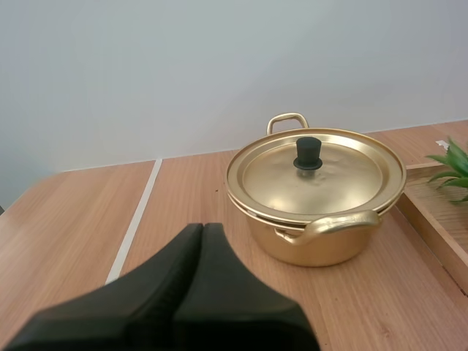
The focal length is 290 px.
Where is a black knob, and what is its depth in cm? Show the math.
Pixel: (308, 154)
Endpoints: (307, 137), (307, 170)
Apparent size = 170 - 137 = 33 px
Actual size ≈ 3.3 cm
Distance = focal length · actual size / apparent size = 290 · 3.3 / 33 = 29.0 cm
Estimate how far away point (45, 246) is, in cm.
34.0
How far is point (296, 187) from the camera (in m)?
0.261
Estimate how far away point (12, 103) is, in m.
0.439
